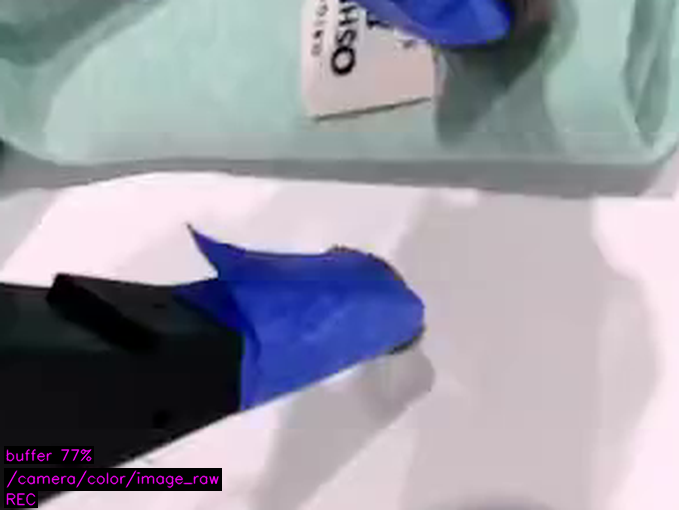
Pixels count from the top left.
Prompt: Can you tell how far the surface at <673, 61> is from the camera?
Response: About 9.0 centimetres

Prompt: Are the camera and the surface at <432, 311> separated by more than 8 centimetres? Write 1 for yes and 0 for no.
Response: 1

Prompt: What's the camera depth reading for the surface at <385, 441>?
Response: About 10.7 centimetres

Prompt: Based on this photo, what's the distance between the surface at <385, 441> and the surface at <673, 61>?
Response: About 5.3 centimetres

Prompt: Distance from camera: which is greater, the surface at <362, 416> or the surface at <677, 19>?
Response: The surface at <362, 416>

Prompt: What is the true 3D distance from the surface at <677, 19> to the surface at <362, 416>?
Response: About 5.7 centimetres

